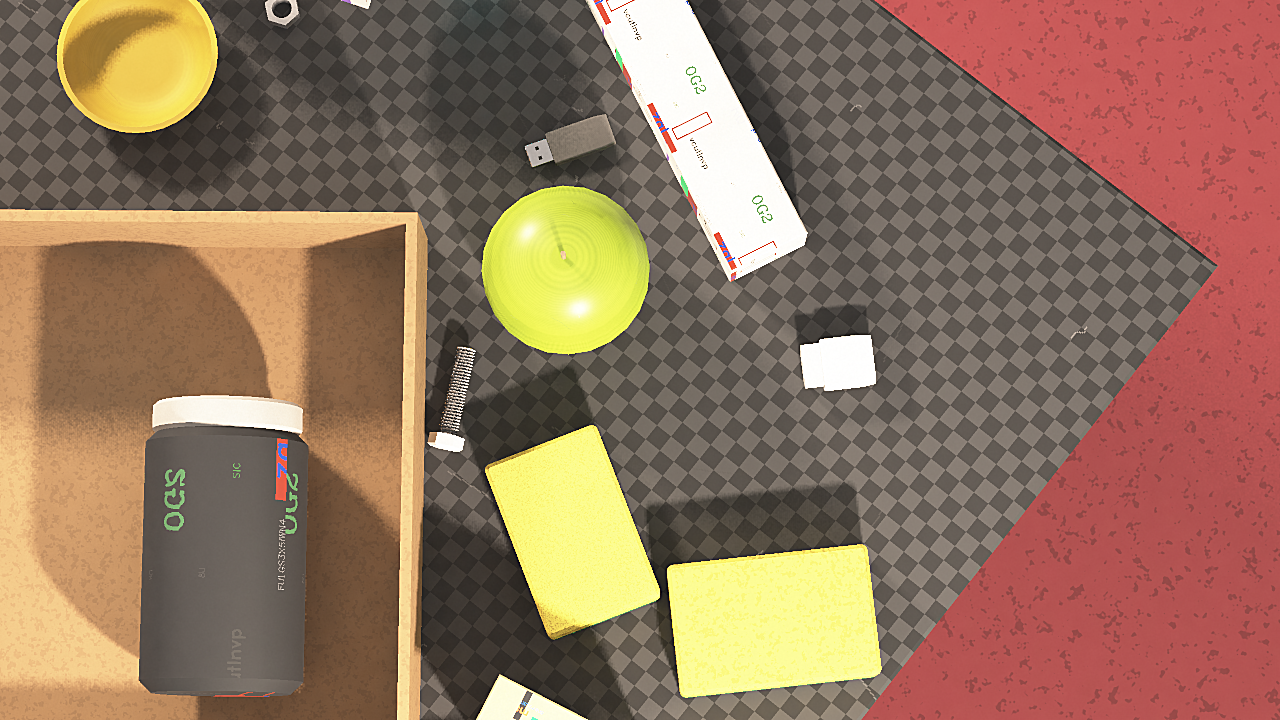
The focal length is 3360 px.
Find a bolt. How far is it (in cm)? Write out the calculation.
Location: (454, 403)
Endpoints: (444, 449), (466, 347)
Apparent size = sqrt((466 - 444)^2 + (449 - 347)^2) = 104 px
Physical size: about 5.3 cm
Depth = focal length * physical size / apparent size = 3360 * 5.3 / 104 = 171.2 cm
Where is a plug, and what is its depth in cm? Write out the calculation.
Location: (838, 363)
Endpoints: (802, 367), (873, 359)
Apparent size = sqrt((873 - 802)^2 + (367 - 359)^2) = 71 px
Physical size: about 3.6 cm
Depth = focal length * physical size / apparent size = 3360 * 3.6 / 71 = 170.4 cm
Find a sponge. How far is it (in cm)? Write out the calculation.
Location: (573, 532)
Endpoints: (539, 445), (606, 619)
Apparent size = sqrt((606 - 539)^2 + (619 - 445)^2) = 186 px
Physical size: about 9.3 cm
Depth = focal length * physical size / apparent size = 3360 * 9.3 / 186 = 168.0 cm
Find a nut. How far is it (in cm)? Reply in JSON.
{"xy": [282, 21], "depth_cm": 173.6}
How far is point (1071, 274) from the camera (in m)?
1.724
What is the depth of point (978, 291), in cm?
172.3
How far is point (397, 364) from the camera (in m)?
1.716
